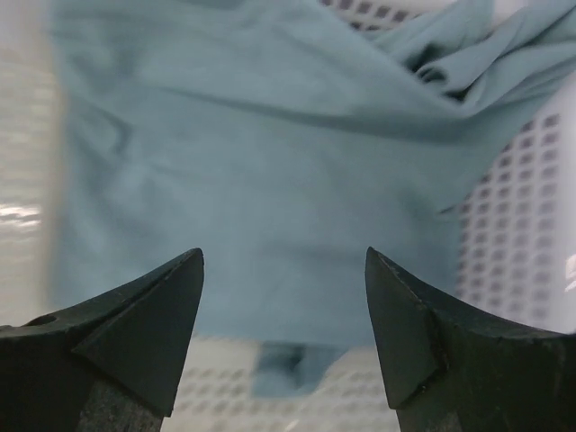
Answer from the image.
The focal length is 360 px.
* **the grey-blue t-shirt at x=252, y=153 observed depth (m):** 0.25
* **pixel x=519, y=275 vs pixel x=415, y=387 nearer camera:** pixel x=415, y=387
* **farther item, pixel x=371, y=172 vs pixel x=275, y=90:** pixel x=371, y=172
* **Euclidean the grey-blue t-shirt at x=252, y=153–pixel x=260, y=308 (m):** 0.11
